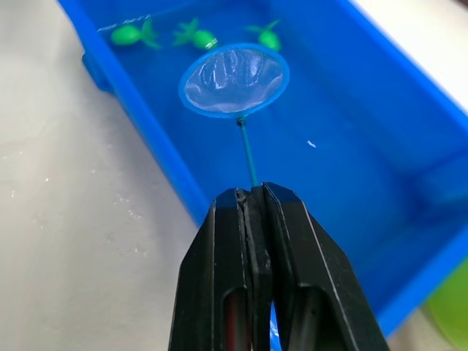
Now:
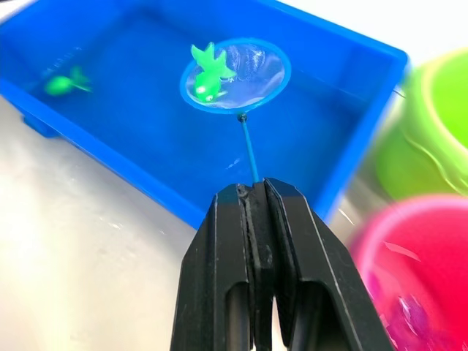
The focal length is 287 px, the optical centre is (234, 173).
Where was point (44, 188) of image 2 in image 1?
[77, 142]
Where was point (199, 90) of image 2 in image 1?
moved
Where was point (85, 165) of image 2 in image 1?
[127, 135]
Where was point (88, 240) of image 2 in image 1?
[101, 219]
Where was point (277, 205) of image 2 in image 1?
on the gripper
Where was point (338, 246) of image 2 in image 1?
on the gripper
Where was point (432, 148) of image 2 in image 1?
out of view
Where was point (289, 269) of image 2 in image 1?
on the gripper
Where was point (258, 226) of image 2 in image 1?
on the gripper
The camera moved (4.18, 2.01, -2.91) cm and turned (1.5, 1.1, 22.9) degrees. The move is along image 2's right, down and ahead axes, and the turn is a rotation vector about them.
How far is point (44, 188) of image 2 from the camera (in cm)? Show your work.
Match in image 1: (77, 142)
Lens distortion: small
With the camera's turn undone = (77, 142) rotated by (-1.5, -1.1, -22.9) degrees = (72, 214)
Shift in x = 72 - 44 = 28 px
Pixels from centre = 72 - 234 = -162 px
Depth = (focal length · move right - pixels from centre · move ahead) / shift = (287 · 4.18 - (-162) · (-2.91)) / 28 = (1199.66 - 471.42) / 28 = 728.24 / 28 = 26.0 cm
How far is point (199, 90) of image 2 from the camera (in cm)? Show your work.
Match in image 1: it moved, so can't triangulate
Depth by eye ≈ 19.9 cm
